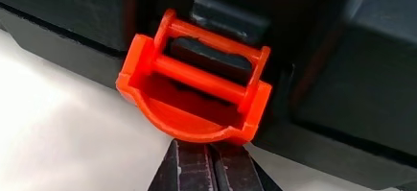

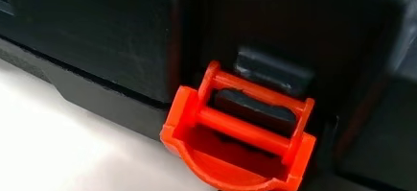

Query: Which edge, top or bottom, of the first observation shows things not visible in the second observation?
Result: bottom
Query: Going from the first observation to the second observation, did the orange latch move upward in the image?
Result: no
